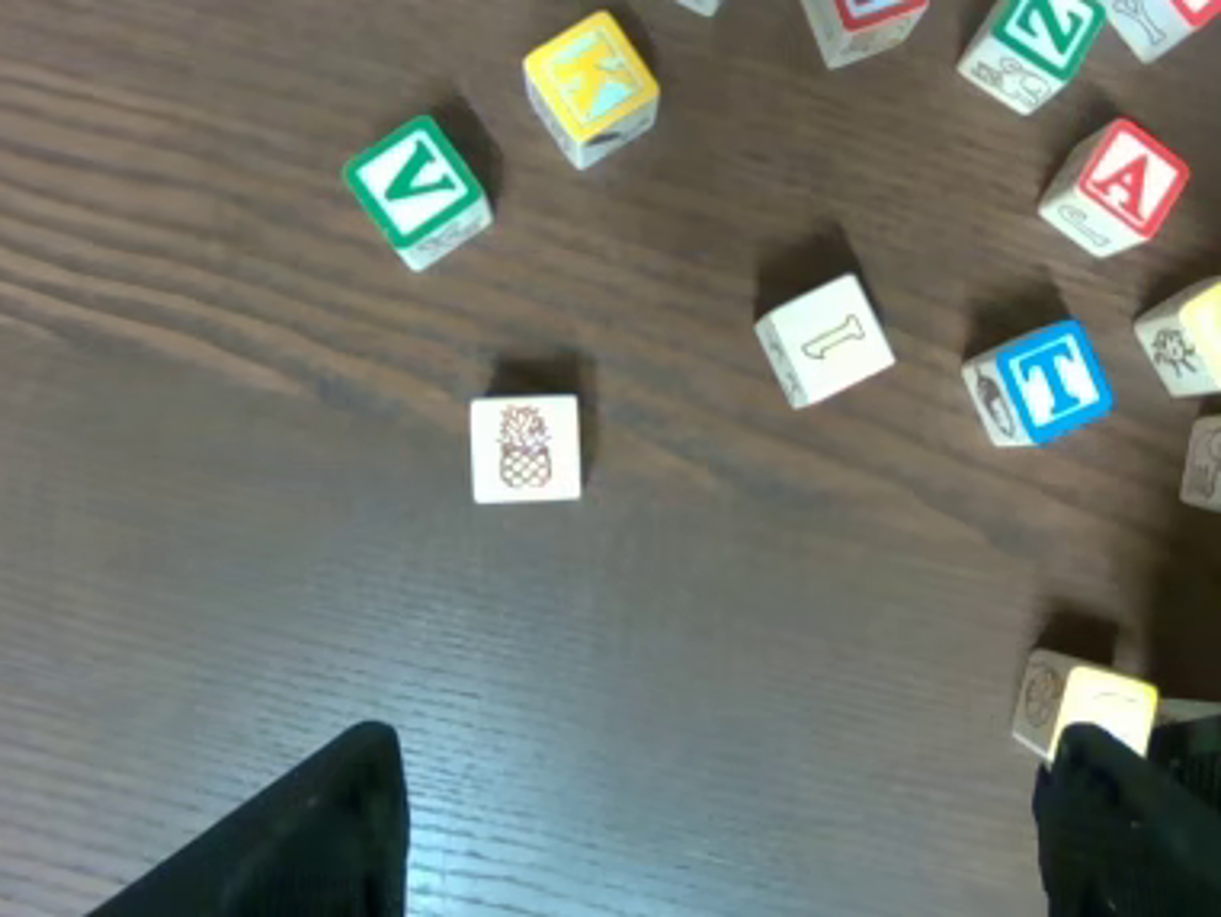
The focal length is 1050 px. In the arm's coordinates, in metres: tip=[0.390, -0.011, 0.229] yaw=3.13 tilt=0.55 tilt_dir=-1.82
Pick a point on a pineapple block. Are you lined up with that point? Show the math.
Pineapple block: pixel (527, 428)
Going straight down, the gripper lands at: (604, 582)
Offset right in the picture ≈ -0.025 m
Offset up in the picture ≈ 0.047 m
Picture right, in the arm's axes = (cos(yaw), sin(yaw)) = (cos(3.13), sin(3.13)) = (-1.000, 0.012)
Picture up, in the arm's axes = (-sin(yaw), cos(yaw)) = (-0.012, -1.000)
Move = offset right × picture right + offset up × picture up = -0.025 × (-1.000, 0.012) + 0.047 × (-0.012, -1.000) = (0.024, -0.047) m
New position = tip + move = (0.390, -0.011) + (0.024, -0.047) = (0.414, -0.058) m
Length of the move = √(0.024² + (-0.047)²) = 0.053 m
Lined up (within 0.02 m)? 0.053 ≥ 0.02, so no
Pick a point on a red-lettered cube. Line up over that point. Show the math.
Red-lettered cube: pixel (1116, 187)
Going straight down, the gripper lands at: (604, 582)
Offset right in the picture ≈ 0.156 m
Offset up in the picture ≈ 0.124 m
Picture right, in the arm's axes = (cos(yaw), sin(yaw)) = (cos(3.13), sin(3.13)) = (-1.000, 0.012)
Picture up, in the arm's axes = (-sin(yaw), cos(yaw)) = (-0.012, -1.000)
Move = offset right × picture right + offset up × picture up = 0.156 × (-1.000, 0.012) + 0.124 × (-0.012, -1.000) = (-0.157, -0.122) m
New position = tip + move = (0.390, -0.011) + (-0.157, -0.122) = (0.233, -0.133) m
Length of the move = √((-0.157)² + (-0.122)²) = 0.199 m
Lined up to begin with (within 0.02 m)? 0.199 ≥ 0.02, so no
